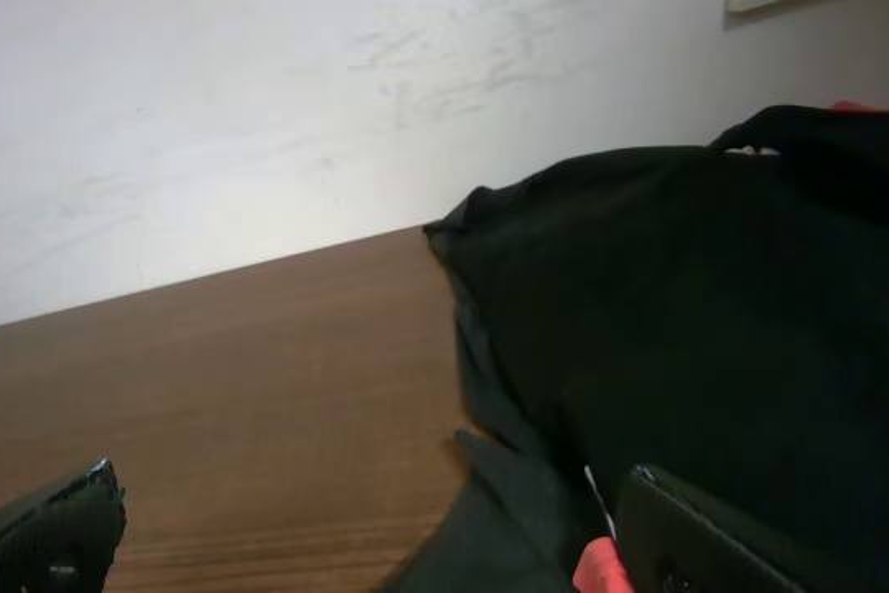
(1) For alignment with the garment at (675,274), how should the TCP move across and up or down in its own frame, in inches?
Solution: right by 8.8; down by 3.0
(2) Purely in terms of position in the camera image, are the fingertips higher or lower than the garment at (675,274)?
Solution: lower
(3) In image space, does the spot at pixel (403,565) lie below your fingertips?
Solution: yes
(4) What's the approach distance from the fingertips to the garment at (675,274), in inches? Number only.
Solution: 11.4
